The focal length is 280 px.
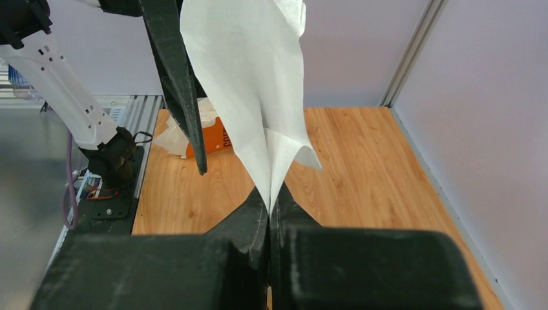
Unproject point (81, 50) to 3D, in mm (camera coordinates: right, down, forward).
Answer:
(-488, -266, 707)

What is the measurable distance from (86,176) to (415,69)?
90.8cm

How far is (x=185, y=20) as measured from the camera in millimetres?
117

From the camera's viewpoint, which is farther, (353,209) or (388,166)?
(388,166)

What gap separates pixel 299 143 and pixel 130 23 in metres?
0.729

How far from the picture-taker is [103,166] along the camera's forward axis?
534mm

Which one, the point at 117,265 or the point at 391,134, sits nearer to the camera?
the point at 117,265

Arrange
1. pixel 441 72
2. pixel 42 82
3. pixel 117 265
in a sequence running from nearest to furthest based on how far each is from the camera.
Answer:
pixel 117 265 < pixel 42 82 < pixel 441 72

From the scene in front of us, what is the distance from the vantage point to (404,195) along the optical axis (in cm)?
67.2

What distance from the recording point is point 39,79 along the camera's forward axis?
40.2 cm

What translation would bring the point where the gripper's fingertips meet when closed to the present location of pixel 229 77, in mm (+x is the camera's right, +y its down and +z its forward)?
(-12, -51, -28)

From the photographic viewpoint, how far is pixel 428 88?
2.461 feet

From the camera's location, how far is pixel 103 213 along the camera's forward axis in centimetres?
56.8

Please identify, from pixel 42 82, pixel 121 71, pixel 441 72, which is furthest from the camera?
pixel 121 71

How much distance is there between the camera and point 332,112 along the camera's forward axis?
2.802ft

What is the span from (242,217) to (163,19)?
127 mm

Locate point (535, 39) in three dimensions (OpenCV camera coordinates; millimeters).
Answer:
(467, -201, 488)

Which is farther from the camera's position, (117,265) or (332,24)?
(332,24)

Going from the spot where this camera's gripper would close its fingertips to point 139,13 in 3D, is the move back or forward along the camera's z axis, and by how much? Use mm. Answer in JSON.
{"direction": "forward", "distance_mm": 108}

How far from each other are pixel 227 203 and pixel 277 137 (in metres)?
0.517

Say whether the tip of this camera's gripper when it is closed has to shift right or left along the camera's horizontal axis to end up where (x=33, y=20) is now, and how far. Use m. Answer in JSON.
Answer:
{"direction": "left", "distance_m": 0.319}

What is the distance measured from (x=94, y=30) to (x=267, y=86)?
75.2cm

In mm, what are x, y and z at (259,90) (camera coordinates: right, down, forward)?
(-5, -28, 124)

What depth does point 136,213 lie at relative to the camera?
58.4 centimetres

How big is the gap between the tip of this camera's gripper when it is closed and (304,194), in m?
0.514

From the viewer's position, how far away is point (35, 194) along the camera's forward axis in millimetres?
588

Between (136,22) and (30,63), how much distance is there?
13.84 inches
